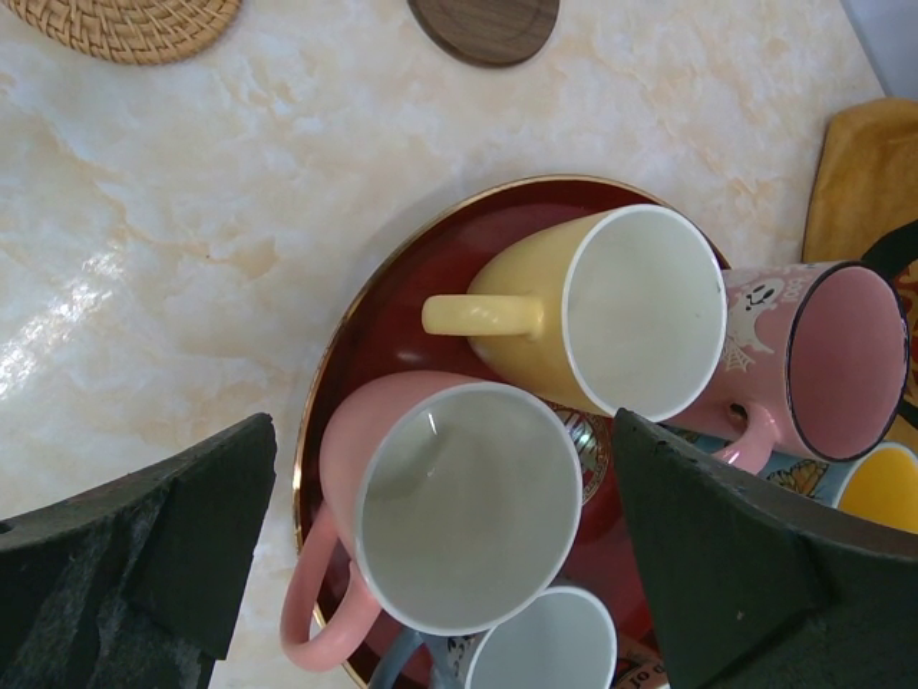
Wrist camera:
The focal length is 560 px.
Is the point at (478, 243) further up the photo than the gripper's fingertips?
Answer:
Yes.
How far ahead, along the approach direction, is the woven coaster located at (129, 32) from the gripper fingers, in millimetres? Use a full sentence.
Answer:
The remaining forward travel before the fingers are even with the woven coaster located at (129, 32) is 154 millimetres.
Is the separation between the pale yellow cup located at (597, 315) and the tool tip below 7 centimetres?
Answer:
No
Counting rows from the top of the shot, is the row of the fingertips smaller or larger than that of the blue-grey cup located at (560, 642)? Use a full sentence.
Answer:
The row number is smaller for the fingertips.
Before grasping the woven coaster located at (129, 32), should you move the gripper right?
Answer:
No
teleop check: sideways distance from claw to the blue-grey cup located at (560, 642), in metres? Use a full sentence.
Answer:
The left/right gap between the gripper fingers and the blue-grey cup located at (560, 642) measures 0.046 metres right.
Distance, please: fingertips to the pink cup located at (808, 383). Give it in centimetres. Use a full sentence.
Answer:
Right now, the pink cup located at (808, 383) is 22.0 centimetres from the gripper tips.
